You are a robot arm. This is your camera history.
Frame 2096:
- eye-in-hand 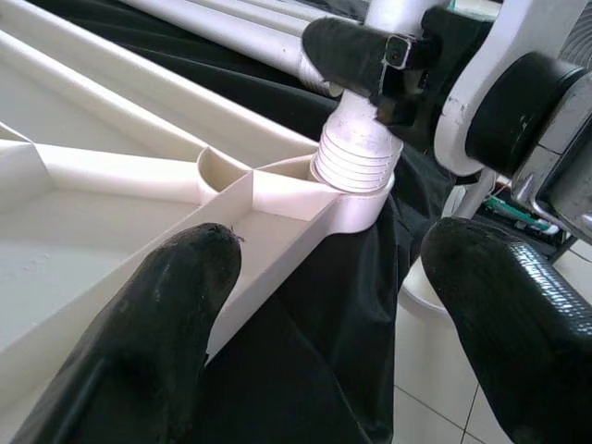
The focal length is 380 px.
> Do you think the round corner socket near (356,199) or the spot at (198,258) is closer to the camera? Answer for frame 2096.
The nearer one is the spot at (198,258).
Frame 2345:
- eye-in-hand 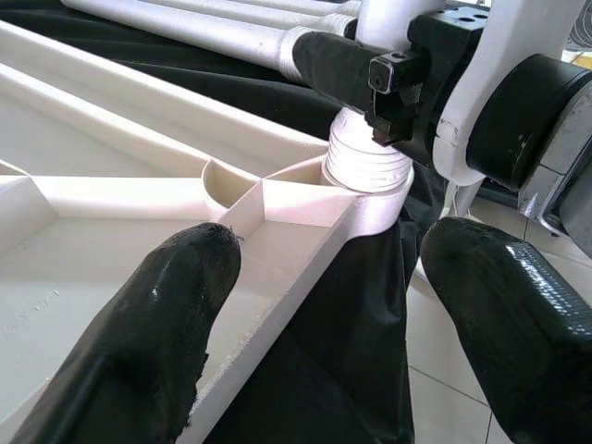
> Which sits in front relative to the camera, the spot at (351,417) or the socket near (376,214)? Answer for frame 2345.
That's the spot at (351,417).
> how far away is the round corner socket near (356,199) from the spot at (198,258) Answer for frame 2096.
Around 159 millimetres.
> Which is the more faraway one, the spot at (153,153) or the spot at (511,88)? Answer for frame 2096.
The spot at (153,153) is the farther one.
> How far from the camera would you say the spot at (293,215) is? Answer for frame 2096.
237 millimetres from the camera.
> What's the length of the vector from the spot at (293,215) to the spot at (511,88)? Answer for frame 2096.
138 millimetres
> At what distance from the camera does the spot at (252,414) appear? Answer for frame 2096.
Somewhere near 166 millimetres.
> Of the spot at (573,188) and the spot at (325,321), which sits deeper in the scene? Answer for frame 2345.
The spot at (325,321) is deeper.
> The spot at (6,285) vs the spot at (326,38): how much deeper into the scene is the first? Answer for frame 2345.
The gap is 33 millimetres.
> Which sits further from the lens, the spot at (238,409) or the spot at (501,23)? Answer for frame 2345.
The spot at (238,409) is further away.
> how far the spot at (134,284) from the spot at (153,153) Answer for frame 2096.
Approximately 217 millimetres.
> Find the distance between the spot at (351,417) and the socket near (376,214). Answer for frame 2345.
It comes to 114 millimetres.
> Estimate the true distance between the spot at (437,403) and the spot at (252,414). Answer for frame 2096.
About 851 millimetres, straight-line.
